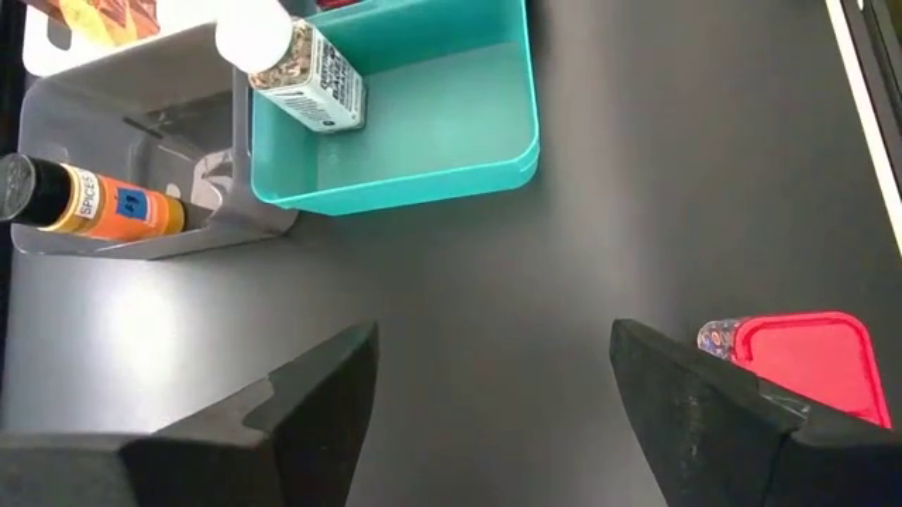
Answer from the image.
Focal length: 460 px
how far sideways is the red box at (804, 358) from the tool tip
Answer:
For the red box at (804, 358): 13.3cm right.
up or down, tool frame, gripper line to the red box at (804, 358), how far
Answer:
Shift 4.7cm down to line up.
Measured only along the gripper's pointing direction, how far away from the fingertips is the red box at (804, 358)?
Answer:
Still 6.4cm.
